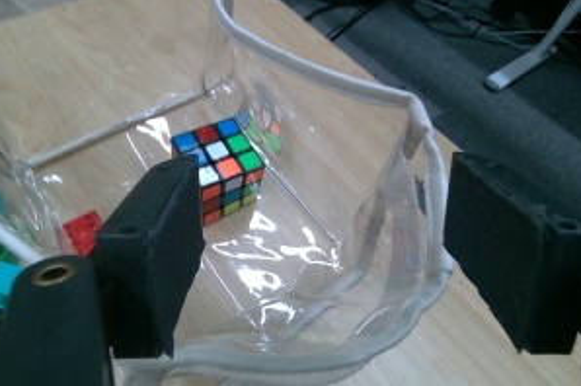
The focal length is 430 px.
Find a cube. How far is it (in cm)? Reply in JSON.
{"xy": [232, 166], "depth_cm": 32.6}
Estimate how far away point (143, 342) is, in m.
0.070
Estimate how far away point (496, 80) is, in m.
1.614
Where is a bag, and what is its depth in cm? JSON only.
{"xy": [98, 43], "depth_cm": 46.0}
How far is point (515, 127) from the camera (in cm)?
151.4
